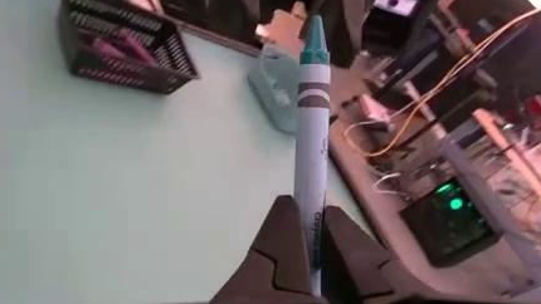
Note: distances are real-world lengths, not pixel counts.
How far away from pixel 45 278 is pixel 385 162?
3010 mm

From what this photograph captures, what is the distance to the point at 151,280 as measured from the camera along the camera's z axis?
0.35 metres

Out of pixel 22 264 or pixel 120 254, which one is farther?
pixel 120 254

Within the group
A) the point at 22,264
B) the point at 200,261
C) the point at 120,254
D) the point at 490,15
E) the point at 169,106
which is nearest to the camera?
the point at 22,264

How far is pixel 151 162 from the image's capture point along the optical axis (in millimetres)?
436

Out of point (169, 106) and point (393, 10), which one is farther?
point (169, 106)

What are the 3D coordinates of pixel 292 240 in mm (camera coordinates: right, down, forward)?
(4, 17, 80)

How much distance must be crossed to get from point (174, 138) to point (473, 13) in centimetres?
305.5

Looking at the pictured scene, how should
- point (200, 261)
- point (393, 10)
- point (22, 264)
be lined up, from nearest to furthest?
point (393, 10) → point (22, 264) → point (200, 261)

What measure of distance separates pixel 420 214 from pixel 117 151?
8.753 ft

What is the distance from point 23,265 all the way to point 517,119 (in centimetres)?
310.5

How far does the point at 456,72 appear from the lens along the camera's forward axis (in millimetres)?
2981

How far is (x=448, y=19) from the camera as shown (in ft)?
9.99

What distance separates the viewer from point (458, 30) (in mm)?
2986

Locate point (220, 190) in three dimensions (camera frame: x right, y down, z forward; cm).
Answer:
(-5.9, 4.5, 48.6)

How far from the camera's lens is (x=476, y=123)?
2.82m

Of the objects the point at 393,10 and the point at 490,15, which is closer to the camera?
the point at 393,10

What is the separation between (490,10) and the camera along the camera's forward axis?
2845mm

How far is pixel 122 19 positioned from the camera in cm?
50.9

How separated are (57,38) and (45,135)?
14.2cm

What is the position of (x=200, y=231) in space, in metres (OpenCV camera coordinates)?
(-0.072, 0.083, 0.426)

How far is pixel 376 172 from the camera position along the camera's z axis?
2.94 metres

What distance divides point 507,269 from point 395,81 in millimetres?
1610
